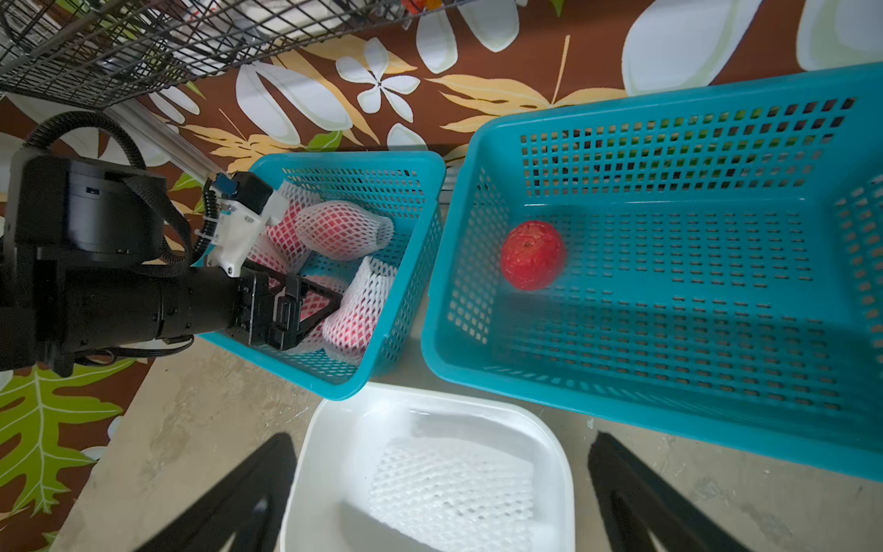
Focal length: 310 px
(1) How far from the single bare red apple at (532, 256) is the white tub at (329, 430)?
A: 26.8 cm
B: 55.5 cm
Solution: A
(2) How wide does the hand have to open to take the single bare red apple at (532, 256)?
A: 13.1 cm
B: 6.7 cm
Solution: B
